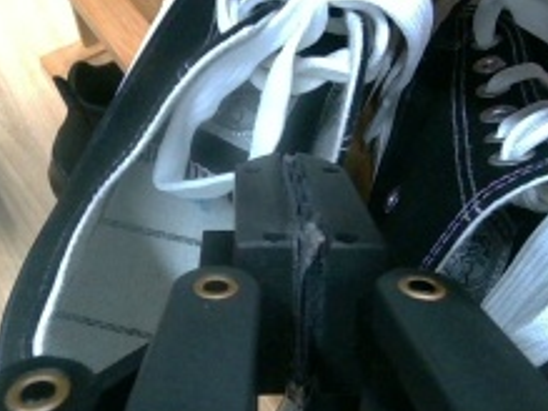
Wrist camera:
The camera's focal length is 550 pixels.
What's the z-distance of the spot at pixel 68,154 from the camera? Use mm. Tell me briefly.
325 mm.
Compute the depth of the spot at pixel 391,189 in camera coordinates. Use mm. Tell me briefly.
158 mm from the camera.
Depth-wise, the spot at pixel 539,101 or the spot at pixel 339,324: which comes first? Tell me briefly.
The spot at pixel 339,324 is closer.
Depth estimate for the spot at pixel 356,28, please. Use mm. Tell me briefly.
Around 147 mm.
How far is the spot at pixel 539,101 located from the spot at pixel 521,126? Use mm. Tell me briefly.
Roughly 26 mm in a straight line.
